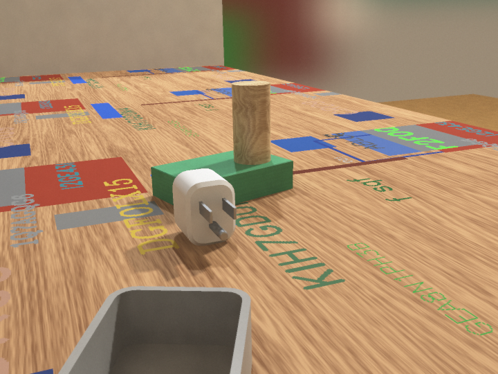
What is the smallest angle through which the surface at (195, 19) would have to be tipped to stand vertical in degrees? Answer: About 0 deg.
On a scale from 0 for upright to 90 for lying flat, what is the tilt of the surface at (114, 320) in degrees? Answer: About 0 deg.
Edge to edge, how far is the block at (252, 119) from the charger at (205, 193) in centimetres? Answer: About 2.1 cm.
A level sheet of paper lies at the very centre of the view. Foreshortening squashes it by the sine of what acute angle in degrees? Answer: About 18 deg.
